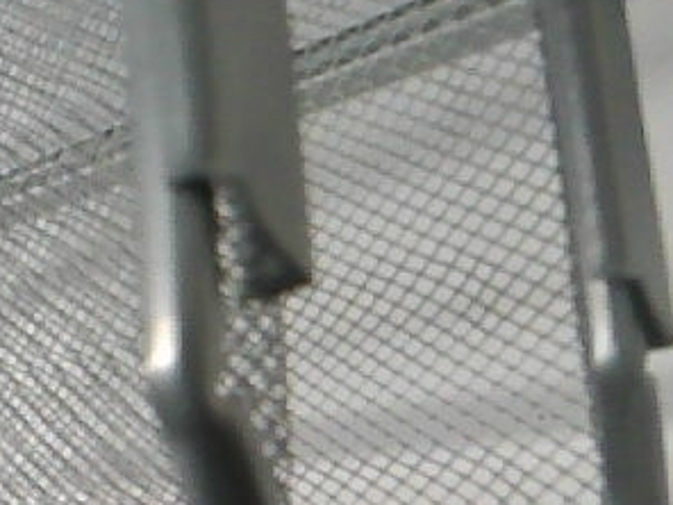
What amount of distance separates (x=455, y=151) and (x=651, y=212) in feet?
0.307

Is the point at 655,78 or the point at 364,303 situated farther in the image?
the point at 364,303

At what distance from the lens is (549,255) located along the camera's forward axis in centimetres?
20.9

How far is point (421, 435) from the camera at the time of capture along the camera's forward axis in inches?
9.00

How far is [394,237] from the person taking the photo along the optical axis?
231 millimetres

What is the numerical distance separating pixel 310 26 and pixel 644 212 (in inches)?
5.15

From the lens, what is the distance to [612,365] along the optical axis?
132mm

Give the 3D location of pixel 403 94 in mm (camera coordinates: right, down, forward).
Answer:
(13, -32, 230)

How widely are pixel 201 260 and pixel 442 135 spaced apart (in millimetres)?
160

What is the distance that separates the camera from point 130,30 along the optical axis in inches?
2.83

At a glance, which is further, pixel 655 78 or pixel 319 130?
pixel 319 130

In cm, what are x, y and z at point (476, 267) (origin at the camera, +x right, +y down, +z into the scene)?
(2.7, 0.3, 21.9)

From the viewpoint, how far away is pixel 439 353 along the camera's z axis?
0.738 feet

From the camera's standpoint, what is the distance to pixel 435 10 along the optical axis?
8.87 inches

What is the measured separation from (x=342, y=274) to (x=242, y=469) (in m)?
0.171

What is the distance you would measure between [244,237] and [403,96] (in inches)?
6.36

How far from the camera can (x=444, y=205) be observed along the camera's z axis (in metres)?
0.224

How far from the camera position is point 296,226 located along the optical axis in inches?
2.99

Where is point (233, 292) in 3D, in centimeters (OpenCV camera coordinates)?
(-0.7, 0.3, 7.5)
